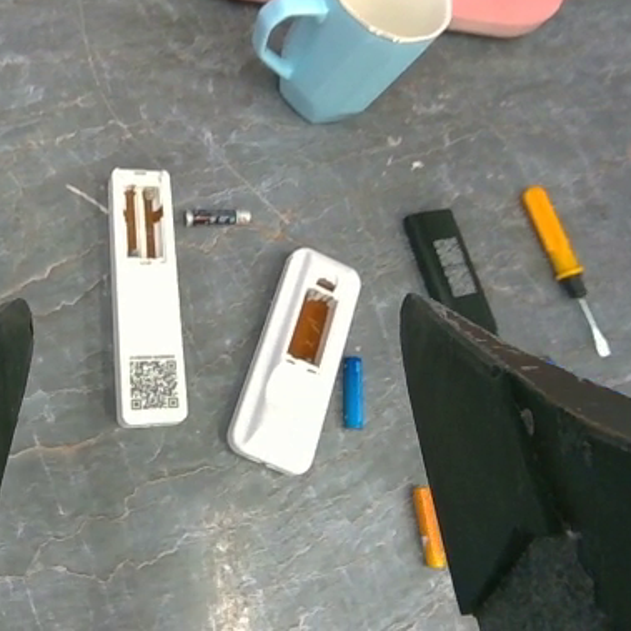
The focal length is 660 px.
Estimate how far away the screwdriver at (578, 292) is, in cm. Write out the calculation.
True size ≈ 13.3 cm
Edge pixels: (527, 187), (608, 353)
Size in pixels = √((608 − 527)² + (353 − 187)²) = 185 px
Distance from the camera = focal length × true size / size in pixels = 660 × 13.3 / 185 = 47.4 cm
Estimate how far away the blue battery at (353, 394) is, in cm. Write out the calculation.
True size ≈ 4.2 cm
Edge pixels: (353, 357), (353, 428)
Size in pixels = 428 − 357 = 71 px
Distance from the camera = focal length × true size / size in pixels = 660 × 4.2 / 71 = 39.0 cm
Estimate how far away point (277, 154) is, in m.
0.451
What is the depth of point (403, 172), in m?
0.477
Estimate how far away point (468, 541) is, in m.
0.109
